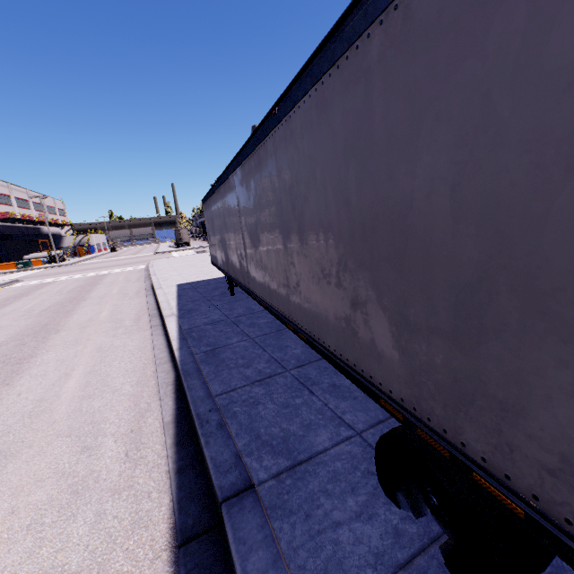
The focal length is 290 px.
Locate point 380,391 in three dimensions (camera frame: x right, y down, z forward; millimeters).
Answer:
(753, 840, 2307)

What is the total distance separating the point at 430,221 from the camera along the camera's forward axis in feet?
5.20

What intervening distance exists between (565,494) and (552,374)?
518 millimetres

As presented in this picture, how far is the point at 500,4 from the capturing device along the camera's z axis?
1.11m

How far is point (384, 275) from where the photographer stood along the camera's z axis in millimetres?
2027

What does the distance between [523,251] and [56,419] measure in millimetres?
6215

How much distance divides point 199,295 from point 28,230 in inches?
2654

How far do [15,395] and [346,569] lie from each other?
6656mm

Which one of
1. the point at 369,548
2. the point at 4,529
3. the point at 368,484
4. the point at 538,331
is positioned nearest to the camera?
the point at 538,331

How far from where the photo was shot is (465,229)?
4.60ft

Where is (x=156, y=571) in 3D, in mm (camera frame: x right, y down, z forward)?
(-1073, 2341, 2359)

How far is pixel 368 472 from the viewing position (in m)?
2.75

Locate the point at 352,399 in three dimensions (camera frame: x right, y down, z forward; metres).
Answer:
(0.89, 1.51, 3.86)

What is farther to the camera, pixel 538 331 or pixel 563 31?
pixel 538 331

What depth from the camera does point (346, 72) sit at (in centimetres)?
202

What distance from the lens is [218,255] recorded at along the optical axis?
34.7ft

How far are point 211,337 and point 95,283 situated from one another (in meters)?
17.2

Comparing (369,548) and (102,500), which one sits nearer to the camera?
(369,548)

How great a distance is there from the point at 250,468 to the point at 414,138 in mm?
3188

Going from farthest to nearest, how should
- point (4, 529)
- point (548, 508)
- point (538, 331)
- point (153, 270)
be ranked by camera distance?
point (153, 270)
point (4, 529)
point (548, 508)
point (538, 331)

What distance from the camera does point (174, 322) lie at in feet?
26.3

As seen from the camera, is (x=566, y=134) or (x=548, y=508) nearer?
(x=566, y=134)

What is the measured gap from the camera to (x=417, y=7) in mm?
1429
